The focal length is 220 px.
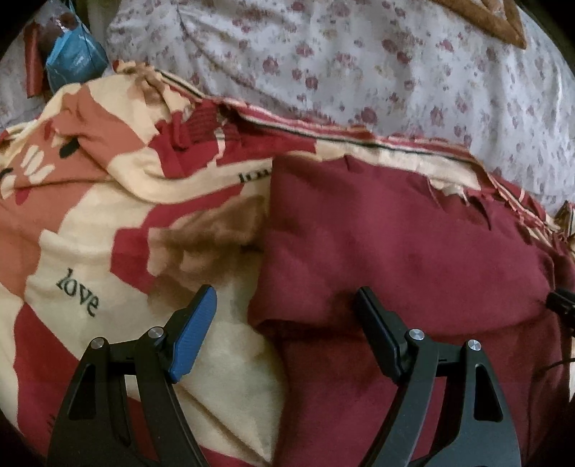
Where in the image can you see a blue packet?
(72, 60)

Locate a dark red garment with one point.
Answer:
[395, 251]

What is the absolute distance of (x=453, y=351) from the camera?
0.060m

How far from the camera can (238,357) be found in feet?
0.340

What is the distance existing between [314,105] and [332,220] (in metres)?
0.224

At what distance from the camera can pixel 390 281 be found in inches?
4.67

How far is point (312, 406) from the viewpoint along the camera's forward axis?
0.267 ft

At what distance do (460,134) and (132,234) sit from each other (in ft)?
1.432

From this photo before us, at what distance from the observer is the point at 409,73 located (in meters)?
0.221

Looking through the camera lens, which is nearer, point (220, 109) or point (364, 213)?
point (364, 213)

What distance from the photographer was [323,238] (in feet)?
0.414

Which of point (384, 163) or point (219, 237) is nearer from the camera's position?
point (219, 237)

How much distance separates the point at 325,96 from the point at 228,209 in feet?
0.716

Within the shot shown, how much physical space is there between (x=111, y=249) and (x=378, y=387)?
210mm

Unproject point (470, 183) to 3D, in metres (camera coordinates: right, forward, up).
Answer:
(0.283, 0.243, 0.081)

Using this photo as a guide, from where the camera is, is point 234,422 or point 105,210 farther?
point 105,210

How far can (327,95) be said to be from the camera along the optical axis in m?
0.264

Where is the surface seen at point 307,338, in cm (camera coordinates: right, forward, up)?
(1.1, 10.4, -5.2)

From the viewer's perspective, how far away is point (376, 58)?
0.227 meters
